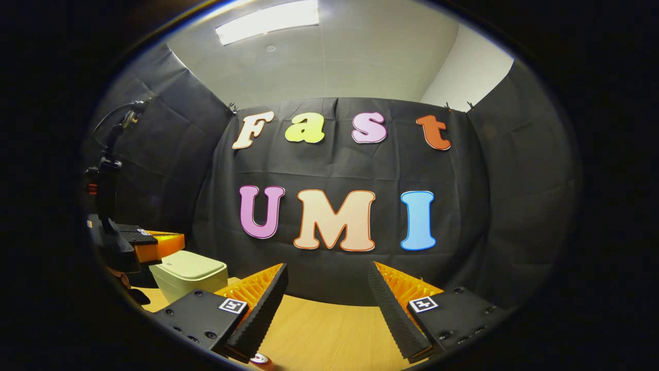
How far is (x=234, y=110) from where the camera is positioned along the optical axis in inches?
41.78

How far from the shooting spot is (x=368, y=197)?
2.420 ft

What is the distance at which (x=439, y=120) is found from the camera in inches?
31.21

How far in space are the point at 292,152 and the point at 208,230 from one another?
797 mm

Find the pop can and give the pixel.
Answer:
[260,359]

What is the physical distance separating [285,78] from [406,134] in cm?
208.2

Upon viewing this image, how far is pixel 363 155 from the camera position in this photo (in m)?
0.82

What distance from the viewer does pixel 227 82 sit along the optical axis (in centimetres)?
165.5

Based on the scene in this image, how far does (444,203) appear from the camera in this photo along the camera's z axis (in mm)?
644

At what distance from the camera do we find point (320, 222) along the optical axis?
74.2cm

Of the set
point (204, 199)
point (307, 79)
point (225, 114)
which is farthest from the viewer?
point (307, 79)

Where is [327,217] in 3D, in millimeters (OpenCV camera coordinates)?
(-15, 139, 744)

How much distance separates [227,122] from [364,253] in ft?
4.52

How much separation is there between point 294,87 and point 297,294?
109.34 inches

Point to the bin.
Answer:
(190, 273)

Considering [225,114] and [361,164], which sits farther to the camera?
[225,114]

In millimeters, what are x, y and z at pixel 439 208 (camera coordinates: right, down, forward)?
(512, 98, 644)

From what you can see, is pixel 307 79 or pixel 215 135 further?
pixel 307 79

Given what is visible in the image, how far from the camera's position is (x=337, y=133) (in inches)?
34.85
